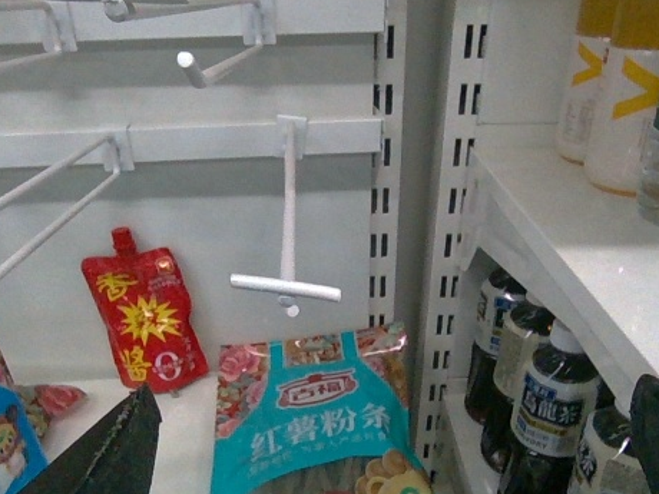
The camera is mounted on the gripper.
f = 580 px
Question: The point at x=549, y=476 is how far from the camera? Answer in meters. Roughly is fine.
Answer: 0.47 meters

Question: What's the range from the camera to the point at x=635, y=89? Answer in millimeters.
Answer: 396 millimeters

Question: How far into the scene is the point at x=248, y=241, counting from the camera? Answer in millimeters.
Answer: 575 millimeters

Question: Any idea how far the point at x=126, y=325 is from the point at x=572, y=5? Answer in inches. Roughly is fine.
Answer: 20 inches

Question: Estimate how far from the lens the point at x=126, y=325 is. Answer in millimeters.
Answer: 580 millimeters

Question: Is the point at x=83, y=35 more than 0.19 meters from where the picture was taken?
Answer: yes

